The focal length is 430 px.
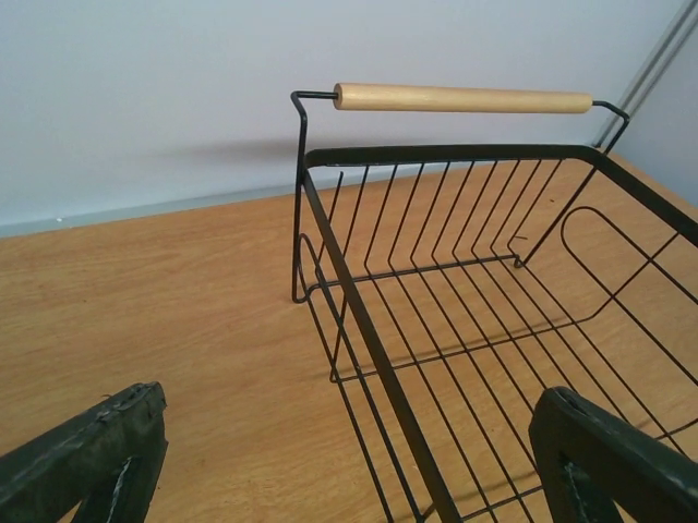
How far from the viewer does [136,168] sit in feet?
1.49

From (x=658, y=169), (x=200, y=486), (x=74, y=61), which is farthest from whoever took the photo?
(x=658, y=169)

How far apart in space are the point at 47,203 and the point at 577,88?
76.9 centimetres

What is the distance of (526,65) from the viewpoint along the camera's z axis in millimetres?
604

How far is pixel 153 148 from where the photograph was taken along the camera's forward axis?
447mm

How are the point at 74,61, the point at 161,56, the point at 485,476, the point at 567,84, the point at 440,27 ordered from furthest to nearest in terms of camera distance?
the point at 567,84
the point at 440,27
the point at 161,56
the point at 74,61
the point at 485,476

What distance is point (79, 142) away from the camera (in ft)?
1.34

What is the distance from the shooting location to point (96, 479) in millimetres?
71

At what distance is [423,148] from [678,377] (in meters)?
0.35

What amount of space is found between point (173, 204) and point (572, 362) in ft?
1.52

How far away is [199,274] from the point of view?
41.6cm

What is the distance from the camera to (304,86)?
474mm

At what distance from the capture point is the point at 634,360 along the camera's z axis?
0.43 metres

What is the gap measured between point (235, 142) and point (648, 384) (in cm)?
49.9

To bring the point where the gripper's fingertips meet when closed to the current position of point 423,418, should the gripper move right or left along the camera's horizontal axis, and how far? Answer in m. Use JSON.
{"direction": "right", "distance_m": 0.063}

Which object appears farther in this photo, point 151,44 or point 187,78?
point 187,78

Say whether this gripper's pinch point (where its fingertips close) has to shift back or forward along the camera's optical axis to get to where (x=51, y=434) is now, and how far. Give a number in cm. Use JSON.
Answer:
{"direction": "back", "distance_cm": 2.8}

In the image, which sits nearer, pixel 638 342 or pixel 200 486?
pixel 200 486

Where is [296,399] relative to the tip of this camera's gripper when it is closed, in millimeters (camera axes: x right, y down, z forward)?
(-40, 80, 247)

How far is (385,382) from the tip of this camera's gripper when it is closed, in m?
0.11

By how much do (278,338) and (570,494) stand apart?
1.045 feet

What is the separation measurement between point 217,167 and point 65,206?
0.536ft

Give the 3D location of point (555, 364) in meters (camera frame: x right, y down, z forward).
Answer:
(0.203, 0.102, 0.409)

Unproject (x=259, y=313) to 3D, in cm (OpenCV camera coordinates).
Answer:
(-8.0, 5.1, 39.6)

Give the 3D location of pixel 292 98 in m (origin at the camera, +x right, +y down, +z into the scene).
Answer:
(-0.034, -0.105, 0.280)

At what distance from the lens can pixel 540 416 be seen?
9.1cm

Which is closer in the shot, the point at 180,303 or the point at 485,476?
the point at 485,476
